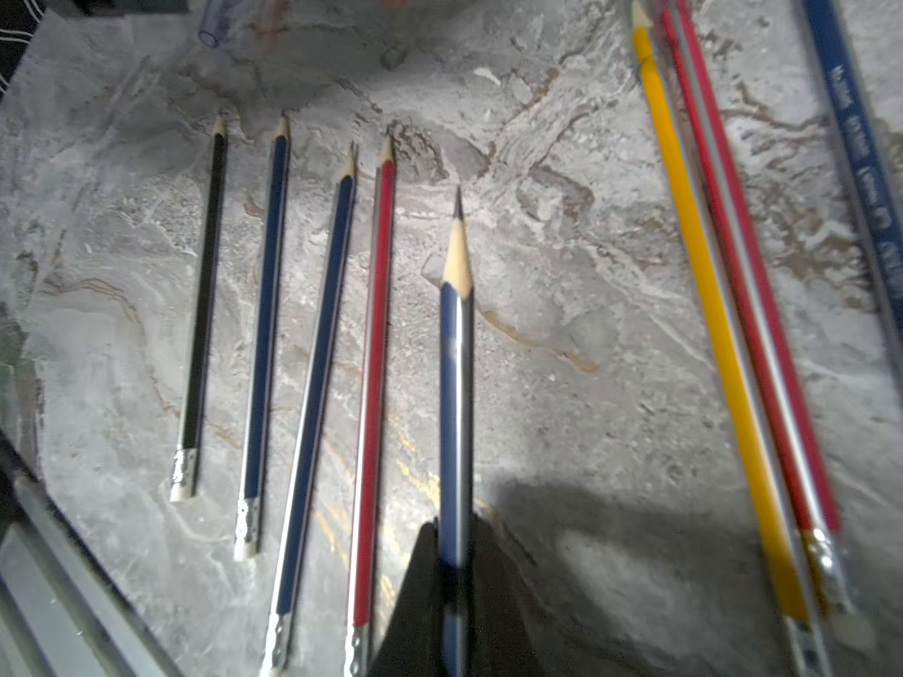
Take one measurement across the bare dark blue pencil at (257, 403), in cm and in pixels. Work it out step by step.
Physical span ~ 17.8 cm
Endpoints: (245, 558), (281, 120)
Span in pixels = sqrt((281 - 245)**2 + (558 - 120)**2) = 439 px
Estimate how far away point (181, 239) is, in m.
0.20
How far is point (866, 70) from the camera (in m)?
0.10
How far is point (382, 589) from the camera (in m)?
0.12
